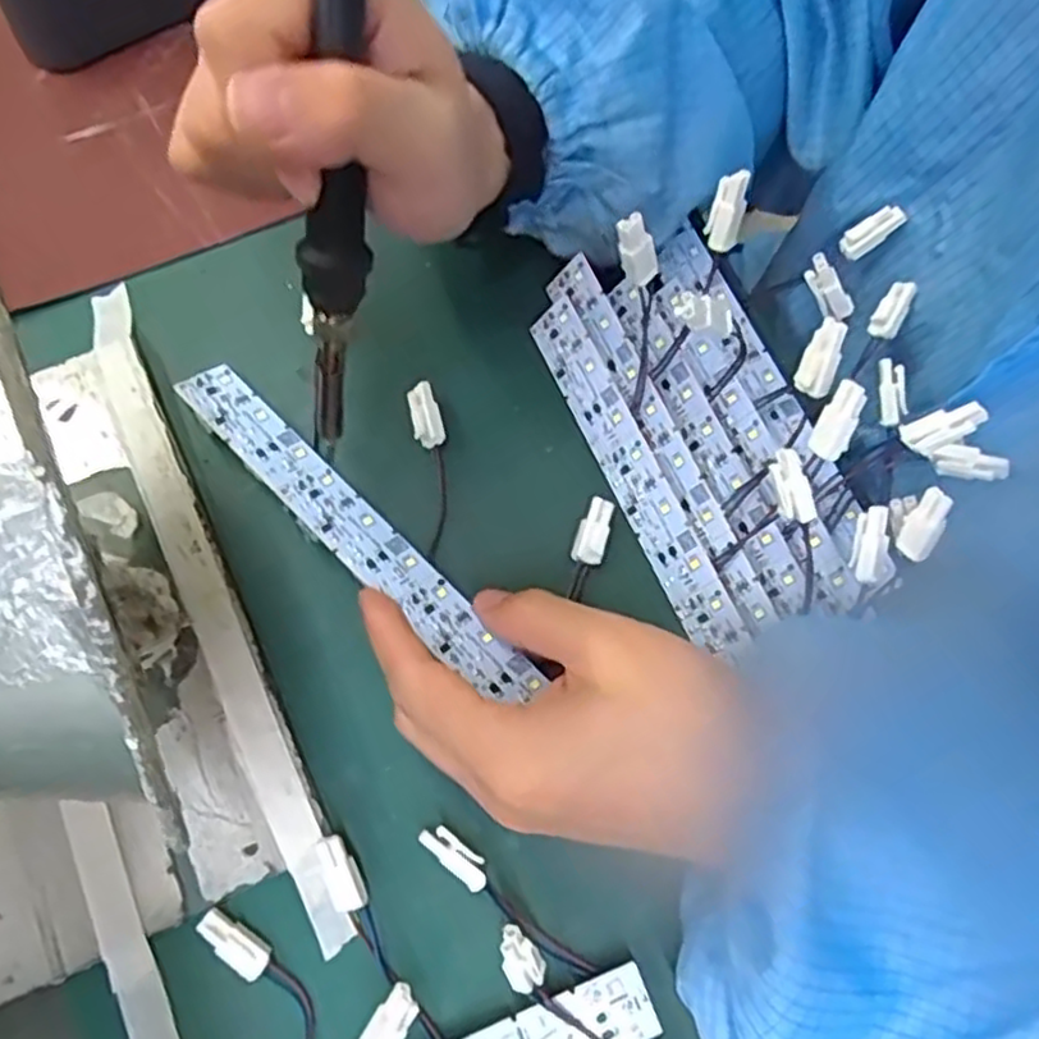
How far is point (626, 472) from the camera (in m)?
0.320
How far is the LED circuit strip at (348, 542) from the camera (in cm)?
31.0
